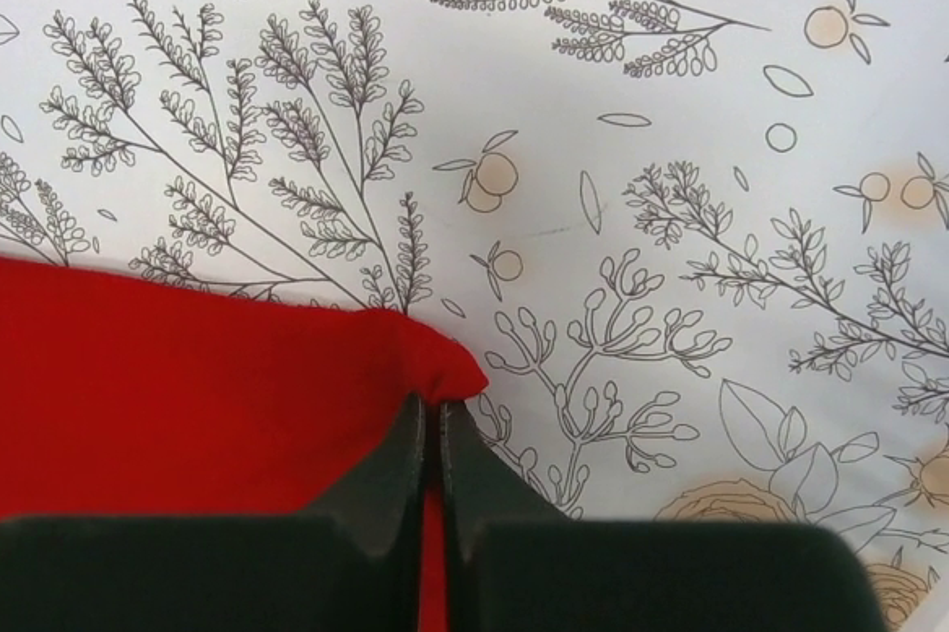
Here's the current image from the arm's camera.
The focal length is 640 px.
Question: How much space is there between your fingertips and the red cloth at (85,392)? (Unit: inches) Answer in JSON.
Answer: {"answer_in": 3.4}

